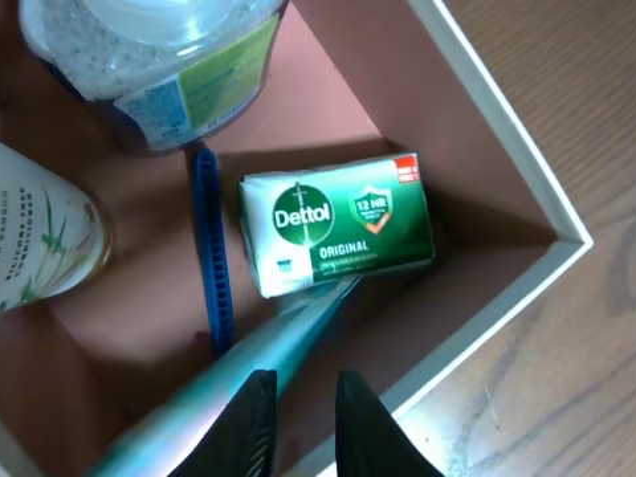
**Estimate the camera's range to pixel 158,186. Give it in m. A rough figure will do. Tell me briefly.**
Along the camera's viewing axis, pixel 158,186 is 0.21 m out.

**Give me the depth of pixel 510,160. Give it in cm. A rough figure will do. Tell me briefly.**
The estimated depth of pixel 510,160 from the camera is 16 cm.

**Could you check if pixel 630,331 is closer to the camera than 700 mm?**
yes

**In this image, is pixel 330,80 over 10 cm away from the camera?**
yes

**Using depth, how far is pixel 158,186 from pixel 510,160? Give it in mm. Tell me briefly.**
The actual distance between pixel 158,186 and pixel 510,160 is close to 155 mm.

